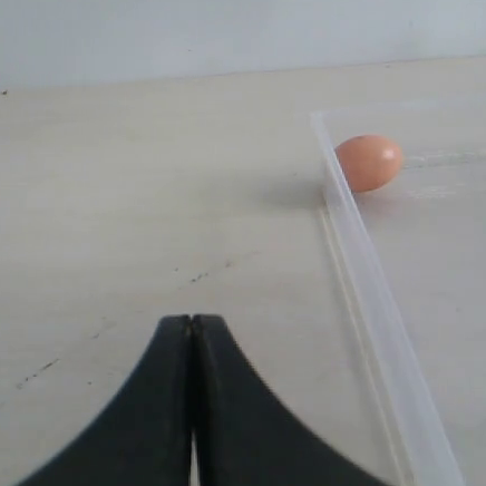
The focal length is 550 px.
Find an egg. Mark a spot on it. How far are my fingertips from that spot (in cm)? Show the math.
Where the fingertips would meet: pixel (193, 355), depth ≈ 12.0 cm
Egg: pixel (370, 158), depth ≈ 36.2 cm
Ahead = object depth − fingertip depth = 36.2 − 12.0 = 24.2 cm
Right of the fingertips ≈ 11.9 cm
Down from the fingertips ≈ -6.5 cm
Total distance = √(ahead² + right² + down²) = √(24.2² + 11.9² + (-6.5)²) = 27.7 cm
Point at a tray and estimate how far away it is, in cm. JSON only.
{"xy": [441, 245], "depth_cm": 33.7}
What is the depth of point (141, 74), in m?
0.57
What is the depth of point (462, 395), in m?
0.26
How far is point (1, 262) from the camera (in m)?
0.36
